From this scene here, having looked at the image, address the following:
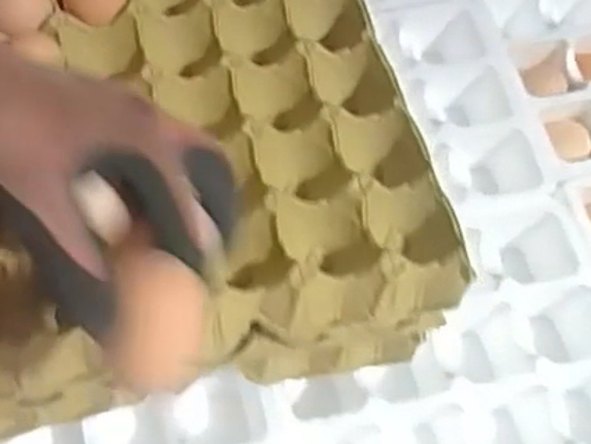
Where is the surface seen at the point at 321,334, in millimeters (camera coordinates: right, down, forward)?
(11, 61, 450)

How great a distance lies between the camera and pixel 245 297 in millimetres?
428

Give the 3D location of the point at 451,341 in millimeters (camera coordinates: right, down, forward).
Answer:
(110, 88, 633)

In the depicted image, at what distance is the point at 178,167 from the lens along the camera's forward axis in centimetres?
32.1

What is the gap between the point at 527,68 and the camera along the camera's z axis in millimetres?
701

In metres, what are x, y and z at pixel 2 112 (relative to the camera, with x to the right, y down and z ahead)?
(-0.109, -0.041, 0.281)

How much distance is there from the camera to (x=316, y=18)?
53.1 cm

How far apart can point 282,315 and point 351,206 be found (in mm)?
75

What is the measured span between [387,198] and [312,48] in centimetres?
10.9

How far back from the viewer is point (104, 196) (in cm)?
31.2

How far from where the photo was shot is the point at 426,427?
1.966 ft

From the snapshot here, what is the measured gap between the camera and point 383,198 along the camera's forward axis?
46.9 centimetres

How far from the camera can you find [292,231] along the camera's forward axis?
1.542ft

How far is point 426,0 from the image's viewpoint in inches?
27.17
